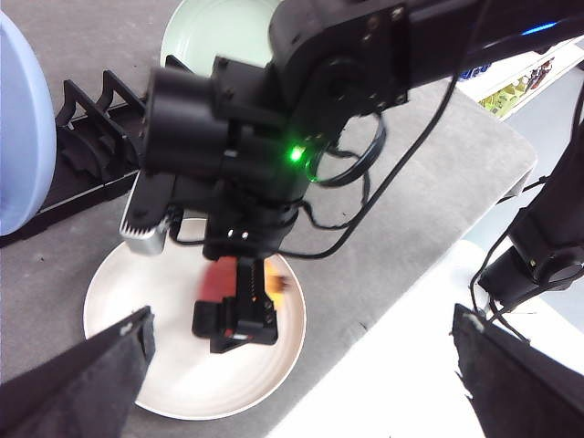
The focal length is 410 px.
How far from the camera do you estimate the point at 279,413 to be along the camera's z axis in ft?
1.237

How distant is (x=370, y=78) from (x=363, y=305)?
319mm

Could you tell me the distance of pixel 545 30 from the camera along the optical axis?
0.213 m

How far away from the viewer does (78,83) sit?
552 mm

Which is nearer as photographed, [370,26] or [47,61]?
[370,26]

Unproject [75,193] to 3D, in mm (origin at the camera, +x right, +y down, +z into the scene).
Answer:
(-235, -25, 429)

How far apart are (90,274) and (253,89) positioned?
0.281 meters

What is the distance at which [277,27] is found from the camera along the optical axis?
0.699 ft

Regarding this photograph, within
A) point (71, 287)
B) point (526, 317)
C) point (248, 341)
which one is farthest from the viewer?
point (526, 317)

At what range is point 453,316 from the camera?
0.118 metres

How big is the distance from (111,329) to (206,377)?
0.959 feet

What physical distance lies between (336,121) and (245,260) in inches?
5.96

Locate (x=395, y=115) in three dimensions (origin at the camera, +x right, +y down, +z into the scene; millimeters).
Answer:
(167, -188, 757)

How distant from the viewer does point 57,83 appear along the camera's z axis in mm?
540

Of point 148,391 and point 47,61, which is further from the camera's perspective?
point 47,61

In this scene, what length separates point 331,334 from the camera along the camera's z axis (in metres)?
0.443

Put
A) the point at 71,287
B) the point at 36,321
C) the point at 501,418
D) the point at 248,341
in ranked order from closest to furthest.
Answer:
the point at 501,418, the point at 248,341, the point at 36,321, the point at 71,287

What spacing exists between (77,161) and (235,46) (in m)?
0.248

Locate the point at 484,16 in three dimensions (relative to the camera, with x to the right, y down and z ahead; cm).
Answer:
(8.8, -9.8, 20.2)

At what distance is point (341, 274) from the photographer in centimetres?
49.7

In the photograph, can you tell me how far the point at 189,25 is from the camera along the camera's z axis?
0.561 meters

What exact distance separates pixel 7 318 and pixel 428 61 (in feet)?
1.261

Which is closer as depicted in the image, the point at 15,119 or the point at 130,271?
the point at 15,119
